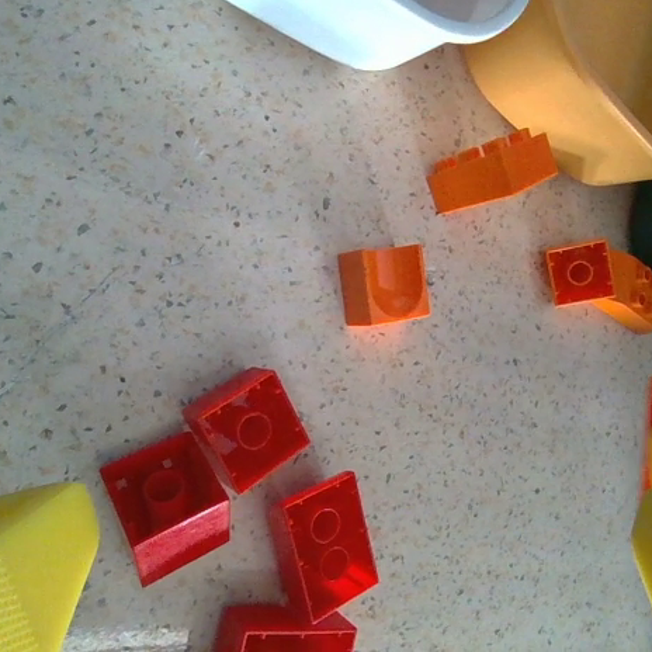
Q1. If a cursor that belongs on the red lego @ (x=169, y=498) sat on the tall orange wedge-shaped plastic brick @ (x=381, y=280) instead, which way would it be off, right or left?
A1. right

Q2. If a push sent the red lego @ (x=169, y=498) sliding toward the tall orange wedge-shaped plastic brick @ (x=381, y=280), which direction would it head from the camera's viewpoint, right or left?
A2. right

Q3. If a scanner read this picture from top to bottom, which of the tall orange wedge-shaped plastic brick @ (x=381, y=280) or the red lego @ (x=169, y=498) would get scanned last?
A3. the red lego

